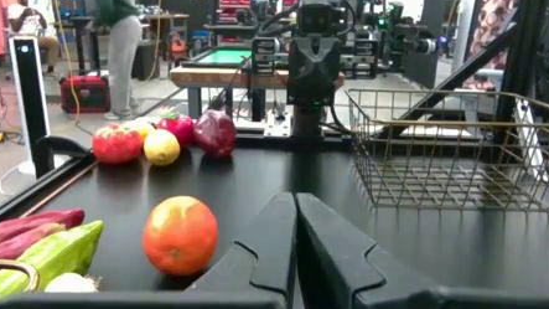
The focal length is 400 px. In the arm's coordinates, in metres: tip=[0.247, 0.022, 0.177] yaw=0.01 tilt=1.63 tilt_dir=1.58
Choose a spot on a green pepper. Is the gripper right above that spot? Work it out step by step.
Green pepper: at (58, 256)
Going straight down, the gripper lands: below the picture
Offset right in the picture ≈ -0.187 m
Offset up in the picture ≈ 0.204 m
Picture right, in the arm's axes = (cos(yaw), sin(yaw)) = (cos(0.01), sin(0.01)) = (1.000, 0.010)
Picture up, in the arm's axes = (-sin(yaw), cos(yaw)) = (-0.010, 1.000)
Move = offset right × picture right + offset up × picture up = -0.187 × (1.000, 0.010) + 0.204 × (-0.010, 1.000) = (-0.189, 0.202) m
New position = tip + move = (0.247, 0.022) + (-0.189, 0.202) = (0.058, 0.224) m
Length of the move = √((-0.189)² + 0.202²) = 0.277 m
Lined up (within 0.02 m)? 0.277 ≥ 0.02, so no
